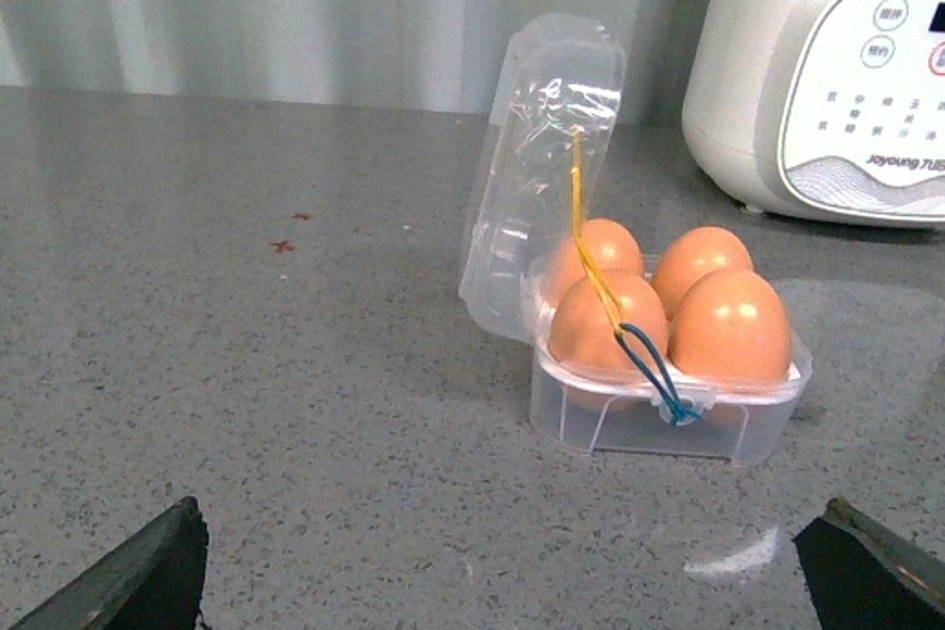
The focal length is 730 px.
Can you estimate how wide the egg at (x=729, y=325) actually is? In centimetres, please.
4.0 cm
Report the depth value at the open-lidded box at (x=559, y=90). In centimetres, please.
23.8 cm
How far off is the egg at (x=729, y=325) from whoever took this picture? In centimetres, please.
25.0 cm
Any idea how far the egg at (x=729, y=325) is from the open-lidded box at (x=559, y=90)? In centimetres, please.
9.7 cm
